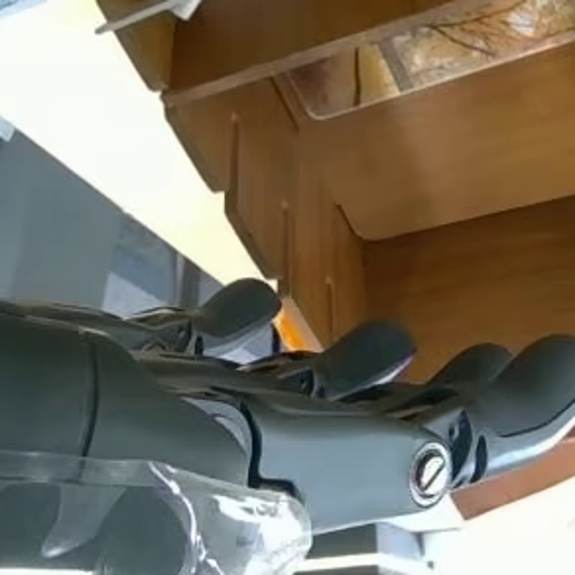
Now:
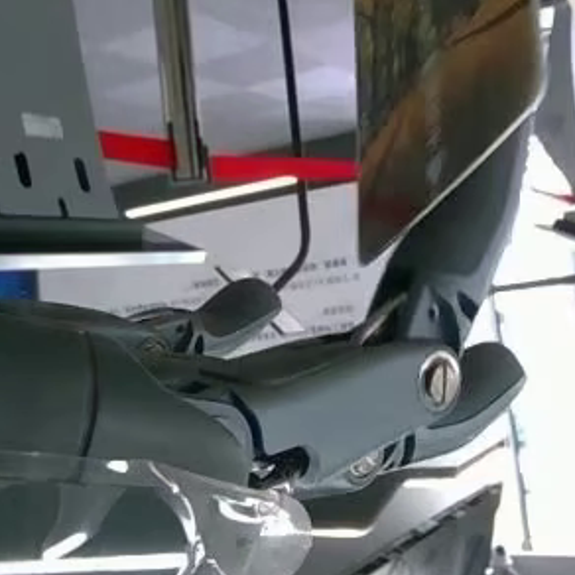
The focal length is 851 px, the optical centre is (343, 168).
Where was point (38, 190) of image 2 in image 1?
out of view
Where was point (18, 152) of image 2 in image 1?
out of view
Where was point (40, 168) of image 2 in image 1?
out of view
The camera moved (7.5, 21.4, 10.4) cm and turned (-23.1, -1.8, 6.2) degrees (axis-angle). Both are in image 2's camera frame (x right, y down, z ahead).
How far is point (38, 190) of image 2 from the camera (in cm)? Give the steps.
Same point in image 1: out of view, so can't triangulate
Depth ≈ 105.6 cm
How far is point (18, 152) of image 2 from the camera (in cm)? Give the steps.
Same point in image 1: out of view, so can't triangulate
Depth ≈ 105.5 cm
